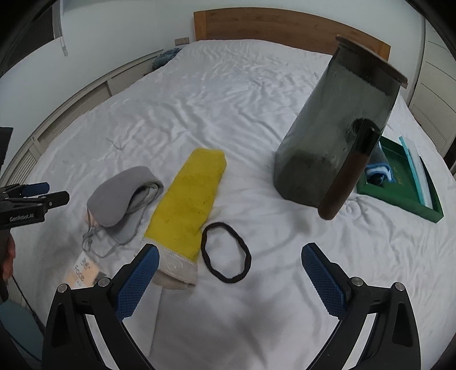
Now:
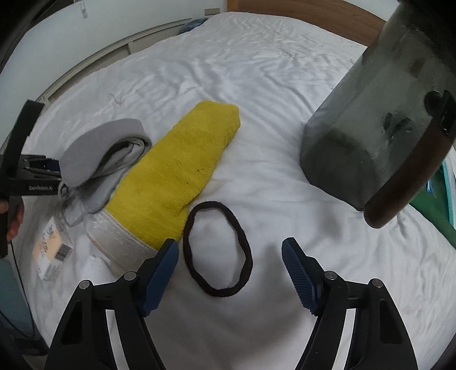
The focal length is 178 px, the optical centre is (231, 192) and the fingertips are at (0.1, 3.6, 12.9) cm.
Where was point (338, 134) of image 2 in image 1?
[302, 153]
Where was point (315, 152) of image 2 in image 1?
[285, 171]
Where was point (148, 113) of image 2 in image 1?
[150, 158]
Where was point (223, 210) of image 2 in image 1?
[225, 227]
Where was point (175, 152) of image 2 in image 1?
[185, 192]
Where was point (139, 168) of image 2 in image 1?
[163, 206]
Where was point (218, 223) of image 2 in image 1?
[223, 236]
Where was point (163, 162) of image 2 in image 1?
[179, 199]
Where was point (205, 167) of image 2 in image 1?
[208, 199]
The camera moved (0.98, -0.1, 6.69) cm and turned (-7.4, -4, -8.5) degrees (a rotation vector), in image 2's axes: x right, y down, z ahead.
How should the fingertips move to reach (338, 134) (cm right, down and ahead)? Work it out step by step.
Same point in image 1: (302, 153)
Lens distortion: too large to triangulate
Depth by eye ≈ 12.3 cm
Right of the camera ≈ 8.9 cm
Down from the camera ≈ -4.9 cm
Offset = (right, down, depth) - fingertips = (8.9, -4.9, 12.3) - (0.1, 3.6, 12.9) = (8.8, -8.5, -0.6) cm
Between the fingers? no
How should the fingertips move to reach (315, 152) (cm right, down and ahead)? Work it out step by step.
Same point in image 1: (285, 171)
Lens distortion: too large to triangulate
Depth by eye ≈ 15.2 cm
Right of the camera ≈ 8.0 cm
Down from the camera ≈ -3.8 cm
Offset = (right, down, depth) - fingertips = (8.0, -3.8, 15.2) - (0.1, 3.6, 12.9) = (7.9, -7.4, 2.3) cm
Between the fingers? no
